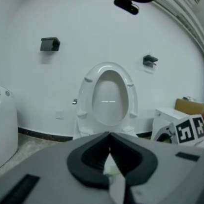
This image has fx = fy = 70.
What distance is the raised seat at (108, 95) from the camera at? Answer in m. 0.456 m
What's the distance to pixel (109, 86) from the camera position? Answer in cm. 45.7 cm
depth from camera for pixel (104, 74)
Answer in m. 0.416 m
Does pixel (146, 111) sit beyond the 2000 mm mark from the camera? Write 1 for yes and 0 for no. 0
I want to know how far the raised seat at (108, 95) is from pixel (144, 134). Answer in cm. 96.7 cm
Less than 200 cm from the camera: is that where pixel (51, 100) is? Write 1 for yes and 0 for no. 1
